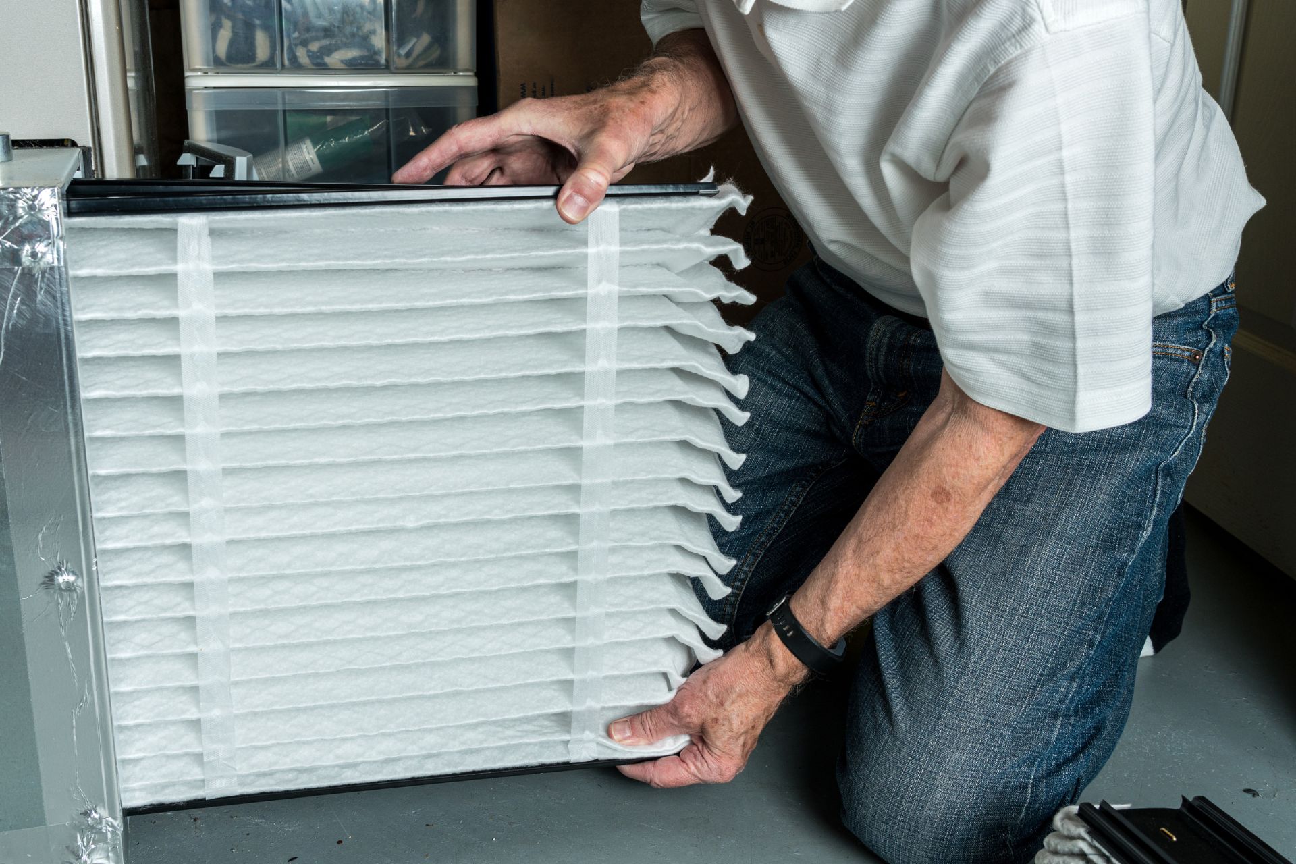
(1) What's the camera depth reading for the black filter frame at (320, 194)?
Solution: I'd say 3.3 feet.
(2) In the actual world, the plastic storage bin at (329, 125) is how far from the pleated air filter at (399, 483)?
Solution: About 2.9 feet.
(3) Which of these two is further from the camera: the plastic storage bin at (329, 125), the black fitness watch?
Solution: I think the plastic storage bin.
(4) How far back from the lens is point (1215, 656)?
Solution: About 5.4 feet.
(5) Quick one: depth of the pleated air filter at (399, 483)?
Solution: 3.6 feet.
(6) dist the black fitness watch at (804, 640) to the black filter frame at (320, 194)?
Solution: I get 1.6 feet.
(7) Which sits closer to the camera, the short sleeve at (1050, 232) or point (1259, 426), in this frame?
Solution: The nearer one is the short sleeve at (1050, 232).
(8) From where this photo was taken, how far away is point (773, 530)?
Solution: Its depth is about 5.1 feet.
